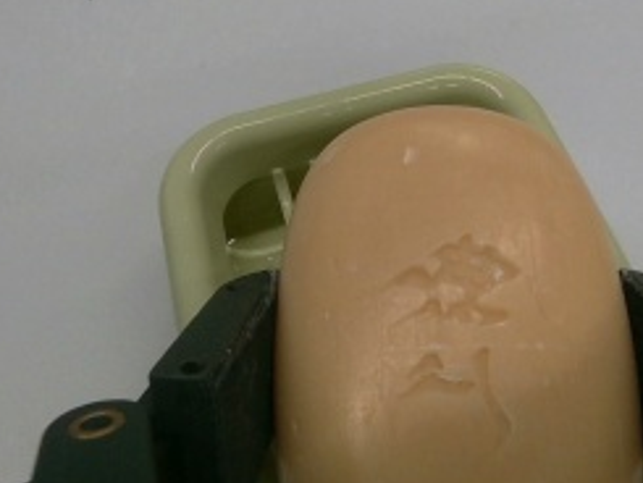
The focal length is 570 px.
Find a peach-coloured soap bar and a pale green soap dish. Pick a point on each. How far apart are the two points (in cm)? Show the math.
Peach-coloured soap bar: at (460, 447), depth ≈ 7.1 cm
Pale green soap dish: at (234, 174), depth ≈ 12.4 cm
Difference in the image plane ≈ 6.1 cm
Depth difference = 12.4 - 7.1 = 5.3 cm
Straight-line distance = sqrt(difference in the image plane^2 + depth difference^2) = sqrt(6.1^2 + 5.3^2) = 8.1 cm
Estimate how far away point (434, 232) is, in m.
0.08
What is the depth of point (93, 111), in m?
0.16
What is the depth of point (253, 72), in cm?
16.9
